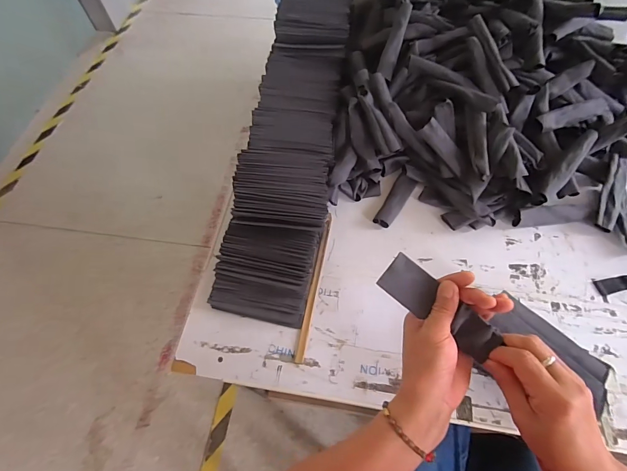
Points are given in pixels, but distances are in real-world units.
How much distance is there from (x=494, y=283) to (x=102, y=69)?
2411 millimetres

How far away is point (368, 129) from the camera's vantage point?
657mm

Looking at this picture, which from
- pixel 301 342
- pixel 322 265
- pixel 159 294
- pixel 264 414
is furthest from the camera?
pixel 159 294

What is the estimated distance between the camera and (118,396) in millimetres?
1216

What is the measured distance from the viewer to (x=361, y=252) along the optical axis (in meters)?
0.618

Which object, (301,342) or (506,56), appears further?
(506,56)

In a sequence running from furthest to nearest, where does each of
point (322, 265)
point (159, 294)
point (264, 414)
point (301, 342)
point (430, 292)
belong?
point (159, 294)
point (264, 414)
point (322, 265)
point (301, 342)
point (430, 292)

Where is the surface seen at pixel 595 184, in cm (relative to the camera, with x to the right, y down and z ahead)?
(53.5, -9.6, 65.4)

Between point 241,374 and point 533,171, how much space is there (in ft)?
1.948

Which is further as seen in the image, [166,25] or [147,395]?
[166,25]

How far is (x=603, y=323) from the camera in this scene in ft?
1.780

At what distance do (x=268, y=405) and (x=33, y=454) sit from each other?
0.873 metres

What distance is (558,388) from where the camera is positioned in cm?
28.9

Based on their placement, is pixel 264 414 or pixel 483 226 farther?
pixel 264 414

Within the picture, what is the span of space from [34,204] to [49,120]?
23.75 inches

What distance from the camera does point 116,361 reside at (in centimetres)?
124.1

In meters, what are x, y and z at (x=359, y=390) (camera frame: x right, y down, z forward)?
(0.067, 0.228, 0.506)

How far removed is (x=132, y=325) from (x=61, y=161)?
3.463 feet

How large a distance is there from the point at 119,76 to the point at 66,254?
1.122m

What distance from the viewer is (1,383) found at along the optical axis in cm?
122.8

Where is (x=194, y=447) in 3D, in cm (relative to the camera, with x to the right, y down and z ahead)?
(-39.9, 70.9, 115.2)

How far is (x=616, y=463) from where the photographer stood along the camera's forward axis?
295mm

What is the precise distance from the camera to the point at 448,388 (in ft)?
1.085
